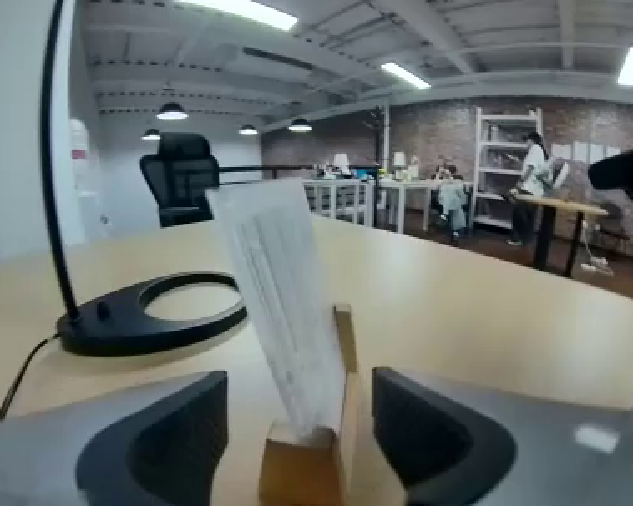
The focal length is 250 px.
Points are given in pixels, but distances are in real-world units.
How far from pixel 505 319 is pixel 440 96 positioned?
17.839ft

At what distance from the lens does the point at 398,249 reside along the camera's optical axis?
46.2 centimetres

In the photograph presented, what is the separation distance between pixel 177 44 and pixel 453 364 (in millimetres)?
4626

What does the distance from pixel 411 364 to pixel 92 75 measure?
5293mm

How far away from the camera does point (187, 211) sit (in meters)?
0.91

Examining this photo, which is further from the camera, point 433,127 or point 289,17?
point 433,127

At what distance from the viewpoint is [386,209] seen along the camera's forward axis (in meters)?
5.25

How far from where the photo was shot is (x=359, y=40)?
3.19m

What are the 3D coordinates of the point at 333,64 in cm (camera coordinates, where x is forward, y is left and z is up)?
(365.1, -33.4, 314.7)

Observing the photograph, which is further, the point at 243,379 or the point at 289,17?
the point at 289,17

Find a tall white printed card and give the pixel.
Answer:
(283,294)

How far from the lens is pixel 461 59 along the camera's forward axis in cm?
286.9

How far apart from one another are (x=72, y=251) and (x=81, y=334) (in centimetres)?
41.4

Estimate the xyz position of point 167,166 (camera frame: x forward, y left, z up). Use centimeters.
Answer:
(118.9, 79.6, 47.2)

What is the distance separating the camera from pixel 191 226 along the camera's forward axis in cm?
61.8

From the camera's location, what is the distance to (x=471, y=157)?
413.9cm

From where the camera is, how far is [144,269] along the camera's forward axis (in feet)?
1.11

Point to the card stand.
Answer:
(306, 458)

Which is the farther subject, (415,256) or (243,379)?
(415,256)
